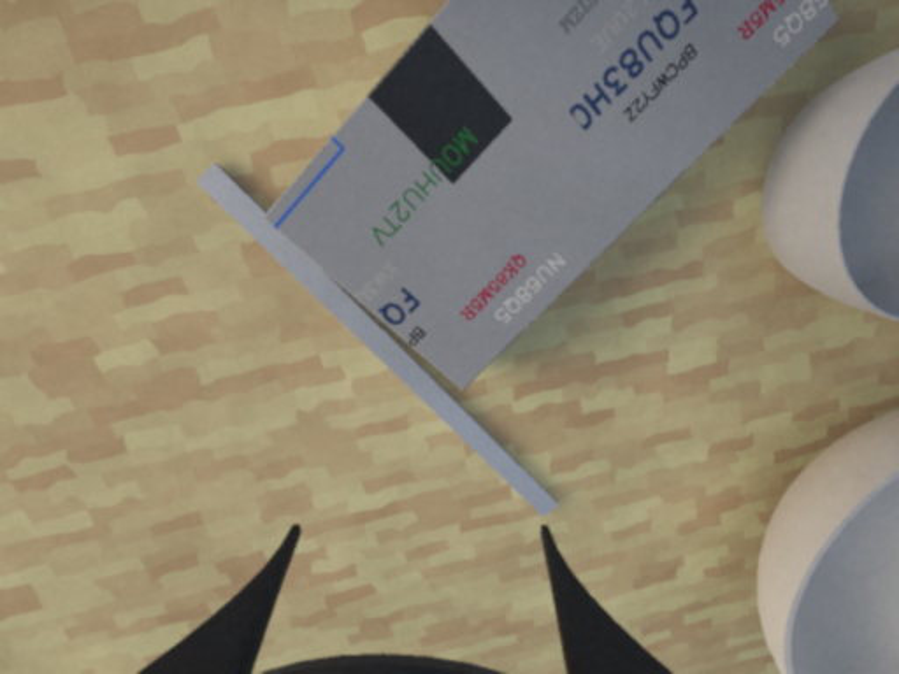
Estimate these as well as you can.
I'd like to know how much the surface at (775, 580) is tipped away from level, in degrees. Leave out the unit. 74
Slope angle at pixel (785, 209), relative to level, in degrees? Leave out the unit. 80
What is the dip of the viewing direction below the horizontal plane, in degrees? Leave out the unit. 71
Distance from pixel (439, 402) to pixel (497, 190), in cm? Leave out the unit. 12
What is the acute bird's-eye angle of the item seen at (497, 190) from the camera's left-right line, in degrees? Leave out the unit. 46
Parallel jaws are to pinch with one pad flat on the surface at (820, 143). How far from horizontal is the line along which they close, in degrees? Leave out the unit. 5
